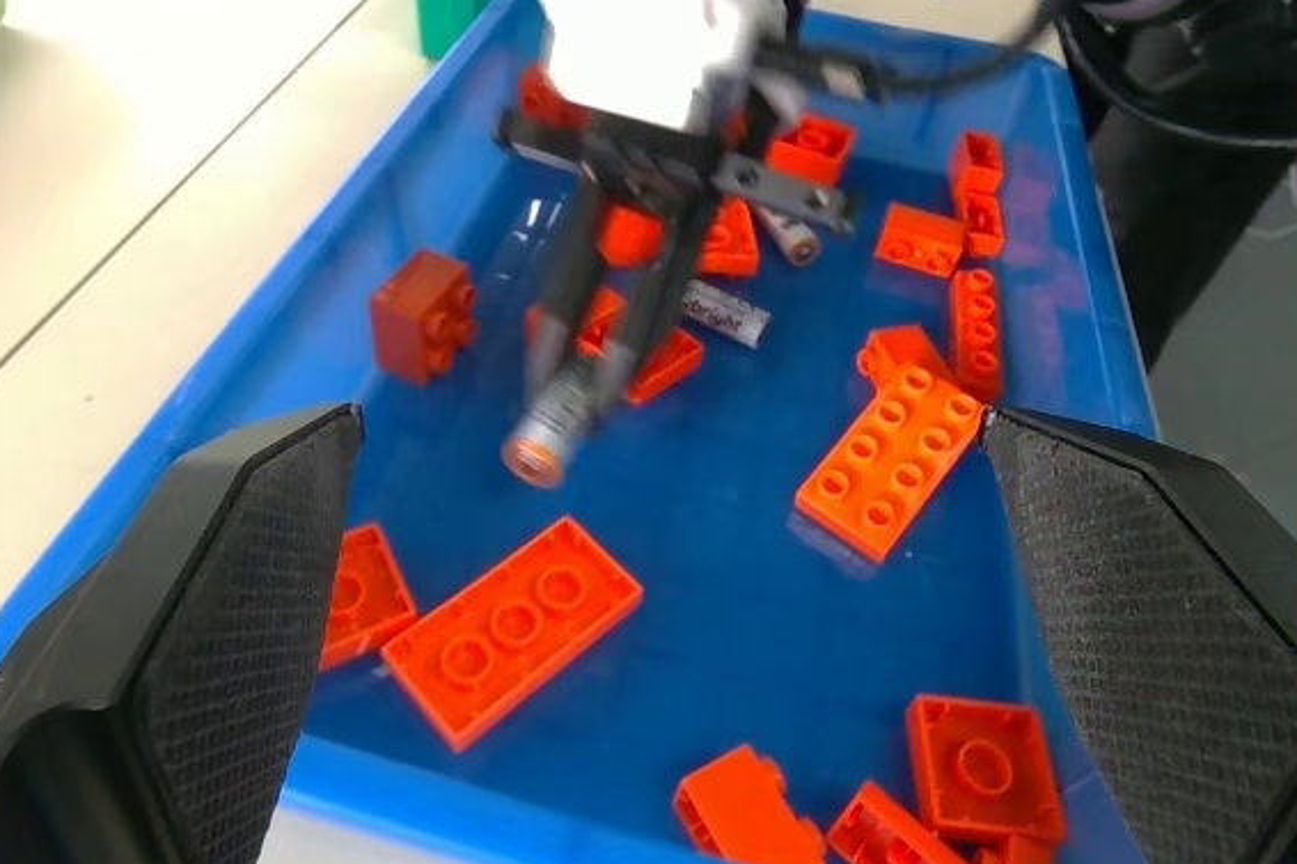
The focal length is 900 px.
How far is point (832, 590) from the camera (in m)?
0.247
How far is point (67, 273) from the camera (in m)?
0.324
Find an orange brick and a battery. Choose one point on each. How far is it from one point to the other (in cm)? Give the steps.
Orange brick: pixel (883, 470), depth ≈ 26.4 cm
Battery: pixel (725, 315), depth ≈ 31.0 cm
Offset in the image plane ≈ 6.3 cm
Depth offset = 31.0 − 26.4 = 4.6 cm
Distance = √(offset in the image plane² + depth offset²) = √(6.3² + 4.6²) = 7.8 cm
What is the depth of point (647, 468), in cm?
27.3
